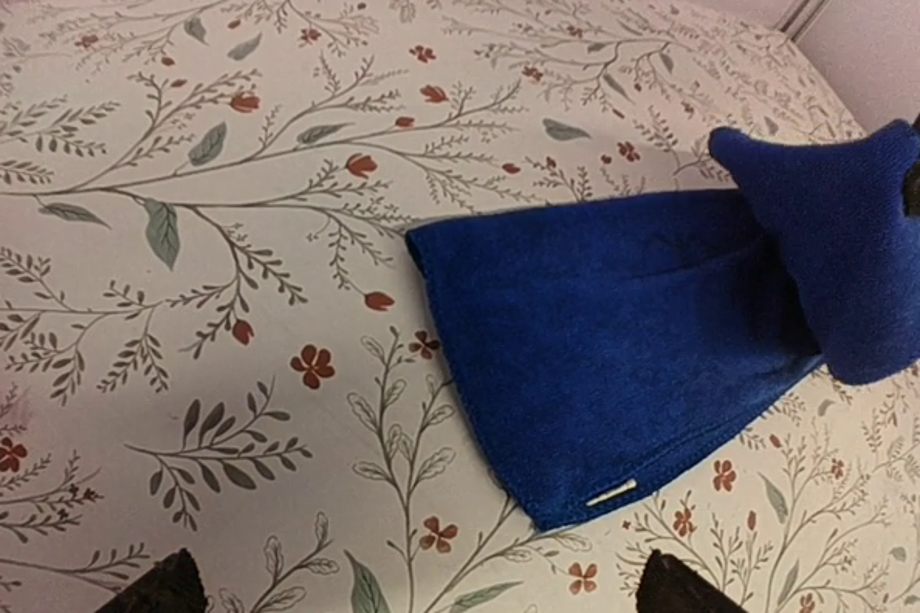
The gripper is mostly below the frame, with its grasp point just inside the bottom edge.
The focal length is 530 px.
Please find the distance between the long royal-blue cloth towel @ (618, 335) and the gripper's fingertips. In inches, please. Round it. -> Estimated at 7 inches.
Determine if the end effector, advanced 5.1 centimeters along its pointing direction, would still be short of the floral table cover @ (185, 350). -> Yep
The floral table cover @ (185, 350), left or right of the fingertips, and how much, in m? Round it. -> Should be 0.09 meters left.
